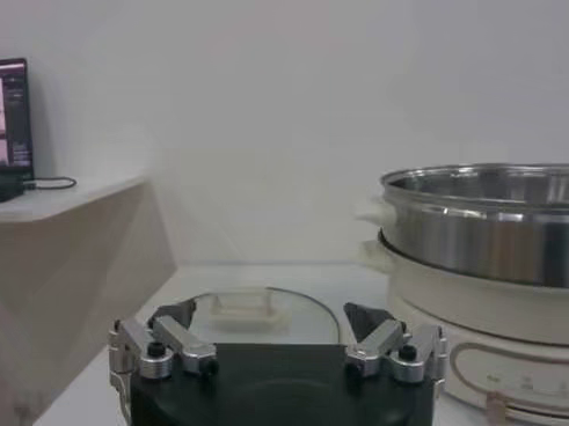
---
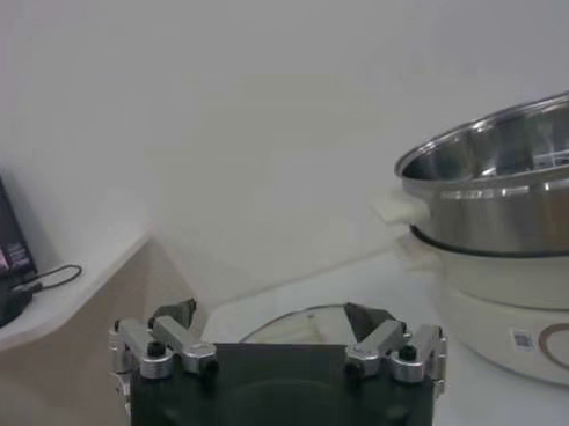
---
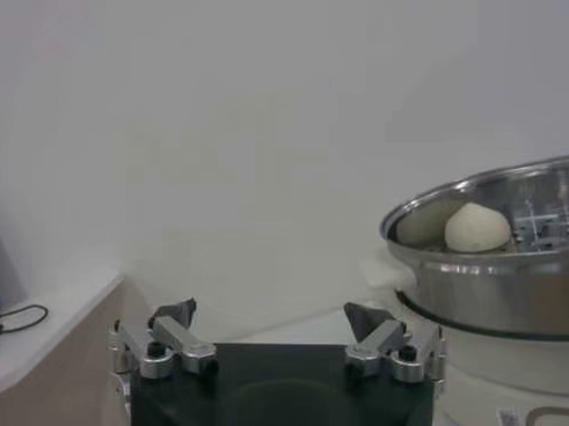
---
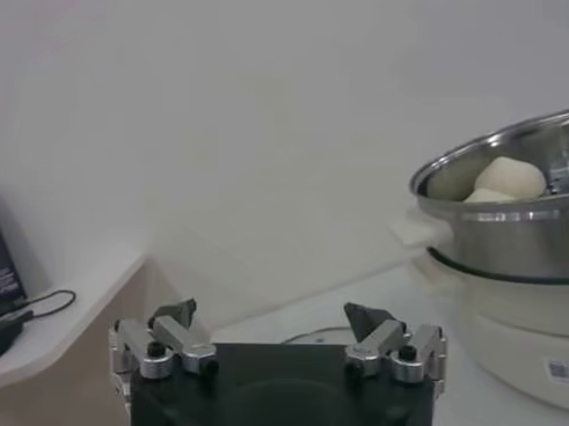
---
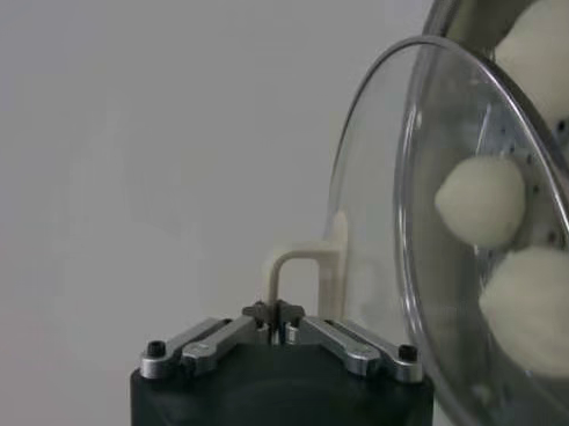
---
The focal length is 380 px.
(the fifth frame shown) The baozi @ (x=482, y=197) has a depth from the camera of 295 millimetres.
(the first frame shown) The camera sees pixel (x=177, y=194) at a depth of 810 millimetres.
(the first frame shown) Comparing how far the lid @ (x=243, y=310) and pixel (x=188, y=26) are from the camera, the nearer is the lid @ (x=243, y=310).
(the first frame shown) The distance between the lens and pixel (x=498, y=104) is 700 millimetres.
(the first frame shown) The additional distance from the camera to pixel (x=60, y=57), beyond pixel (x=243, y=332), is 216 millimetres.
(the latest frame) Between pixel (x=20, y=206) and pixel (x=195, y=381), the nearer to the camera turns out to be pixel (x=195, y=381).
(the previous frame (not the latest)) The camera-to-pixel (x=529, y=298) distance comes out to 330 millimetres.
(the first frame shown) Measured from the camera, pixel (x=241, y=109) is 758 millimetres away.
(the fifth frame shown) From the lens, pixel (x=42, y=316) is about 535 millimetres away.
